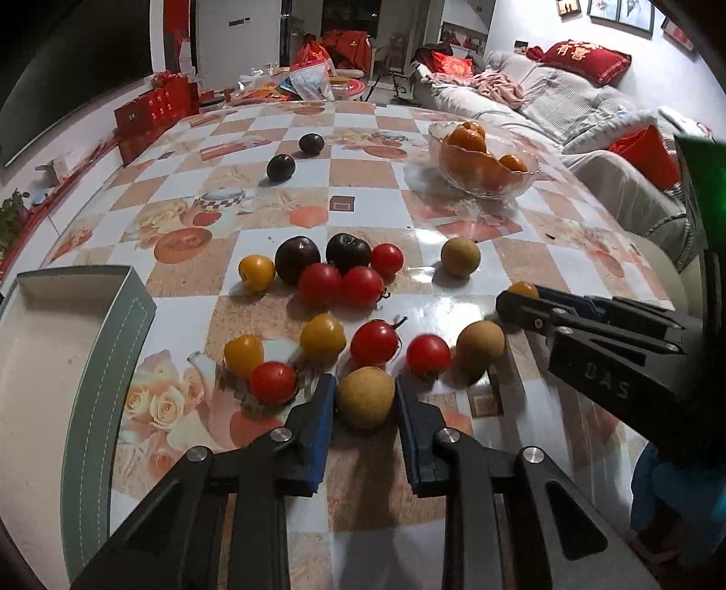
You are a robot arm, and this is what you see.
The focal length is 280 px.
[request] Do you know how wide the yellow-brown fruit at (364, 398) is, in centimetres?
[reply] ~2.3 centimetres
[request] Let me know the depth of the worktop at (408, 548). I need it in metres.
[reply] ~0.087 metres
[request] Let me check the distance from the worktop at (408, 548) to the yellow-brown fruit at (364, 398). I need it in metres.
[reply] ~0.073 metres
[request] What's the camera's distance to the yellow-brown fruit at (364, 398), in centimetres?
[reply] ~10.4 centimetres
